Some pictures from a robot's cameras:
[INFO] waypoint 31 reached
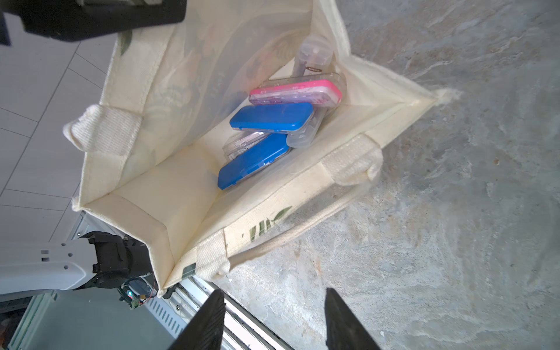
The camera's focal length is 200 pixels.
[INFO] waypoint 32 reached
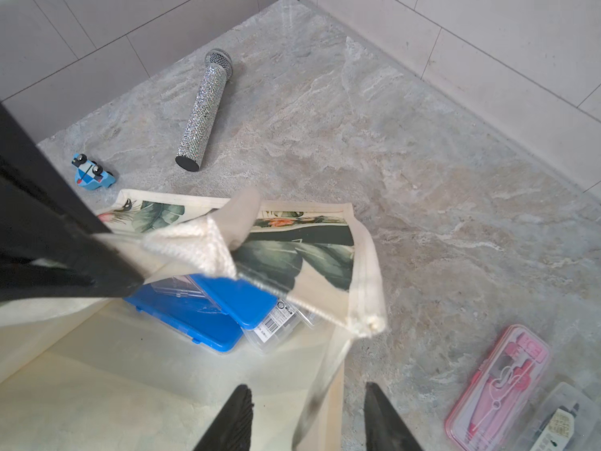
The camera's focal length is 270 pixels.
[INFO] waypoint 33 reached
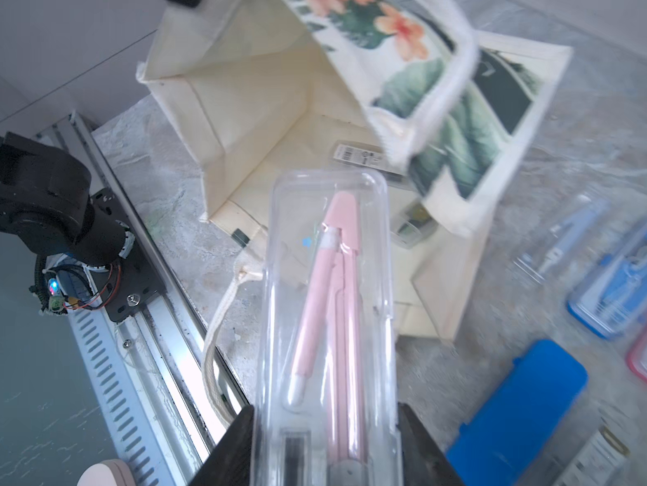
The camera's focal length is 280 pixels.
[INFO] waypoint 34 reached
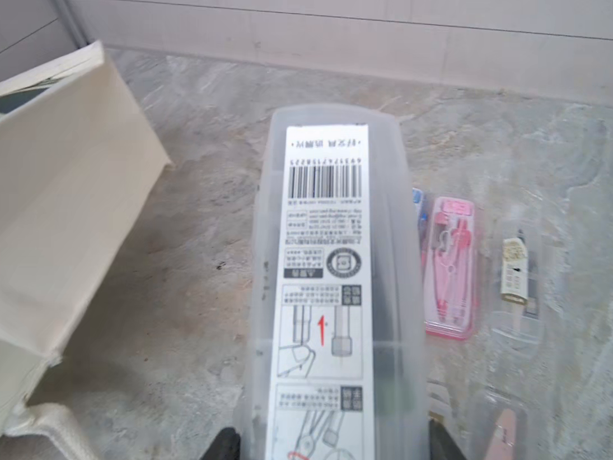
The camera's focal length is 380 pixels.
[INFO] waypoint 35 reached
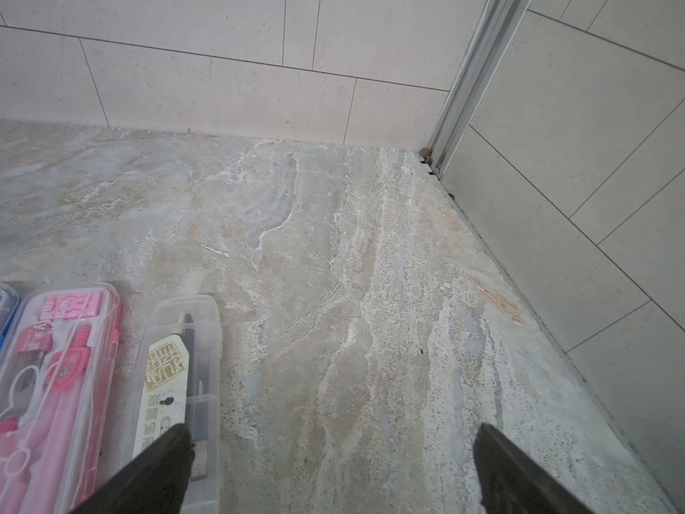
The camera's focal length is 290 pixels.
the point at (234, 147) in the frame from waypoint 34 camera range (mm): 512
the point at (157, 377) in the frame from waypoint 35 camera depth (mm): 163
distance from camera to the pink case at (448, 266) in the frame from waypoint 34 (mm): 354
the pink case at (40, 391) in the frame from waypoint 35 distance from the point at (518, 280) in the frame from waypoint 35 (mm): 398
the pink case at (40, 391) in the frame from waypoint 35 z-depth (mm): 140
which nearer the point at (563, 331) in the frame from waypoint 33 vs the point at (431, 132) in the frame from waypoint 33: point at (431, 132) in the frame from waypoint 33
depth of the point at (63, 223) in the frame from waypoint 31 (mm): 577
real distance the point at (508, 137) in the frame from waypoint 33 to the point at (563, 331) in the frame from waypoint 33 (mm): 226
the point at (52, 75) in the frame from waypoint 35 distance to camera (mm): 296
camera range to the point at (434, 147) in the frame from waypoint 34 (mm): 470
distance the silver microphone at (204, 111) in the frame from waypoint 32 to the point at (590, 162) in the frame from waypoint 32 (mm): 614
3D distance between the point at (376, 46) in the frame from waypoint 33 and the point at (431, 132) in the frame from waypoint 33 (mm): 54
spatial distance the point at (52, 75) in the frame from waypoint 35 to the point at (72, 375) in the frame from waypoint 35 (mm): 323
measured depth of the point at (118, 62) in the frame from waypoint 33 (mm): 526
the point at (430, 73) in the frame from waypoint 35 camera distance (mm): 397
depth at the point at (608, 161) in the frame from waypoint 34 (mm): 425
